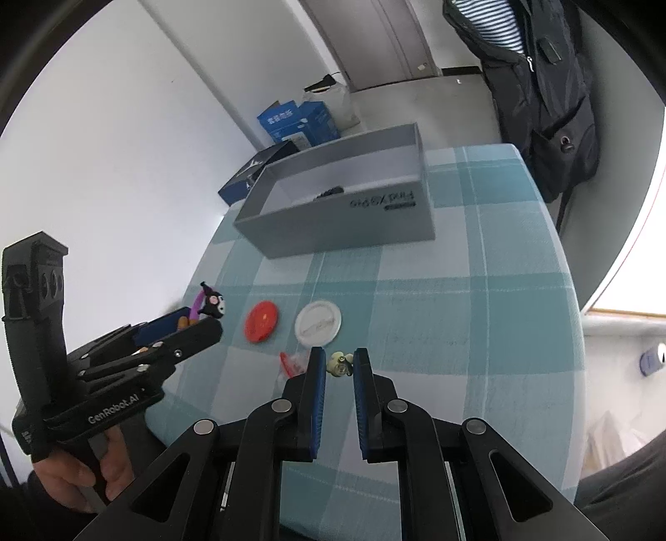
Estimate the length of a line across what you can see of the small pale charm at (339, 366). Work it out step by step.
Real span ≈ 1.3 cm
Endpoints: (339, 351), (339, 377)
Span in pixels = 377 - 351 = 26 px
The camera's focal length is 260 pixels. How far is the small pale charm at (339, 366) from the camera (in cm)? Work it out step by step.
Distance = focal length × real span / span in pixels = 260 × 1.3 / 26 = 13.0 cm
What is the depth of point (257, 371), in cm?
21.3
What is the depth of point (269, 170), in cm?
28.0
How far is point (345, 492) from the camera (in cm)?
13.1
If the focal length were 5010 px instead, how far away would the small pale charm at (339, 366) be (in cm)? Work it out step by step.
Distance = focal length × real span / span in pixels = 5010 × 1.3 / 26 = 250.5 cm
